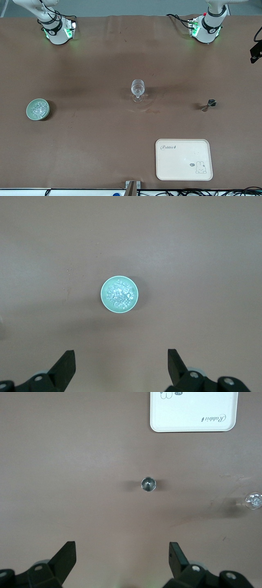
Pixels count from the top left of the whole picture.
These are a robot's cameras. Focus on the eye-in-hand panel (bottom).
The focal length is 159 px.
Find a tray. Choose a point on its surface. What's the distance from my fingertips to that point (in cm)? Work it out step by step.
Where the fingertips would meet: at (122, 551), depth ≈ 16.4 cm
Tray: at (193, 411), depth ≈ 58.0 cm
Ahead = object depth − fingertip depth = 58.0 − 16.4 = 41.6 cm
Right of the fingertips ≈ 23.6 cm
Down from the fingertips ≈ -35.8 cm
Total distance = √(ahead² + right² + down²) = √(41.6² + 23.6² + (-35.8)²) = 59.7 cm
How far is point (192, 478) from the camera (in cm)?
61.5
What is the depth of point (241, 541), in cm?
63.5
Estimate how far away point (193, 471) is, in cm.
61.2
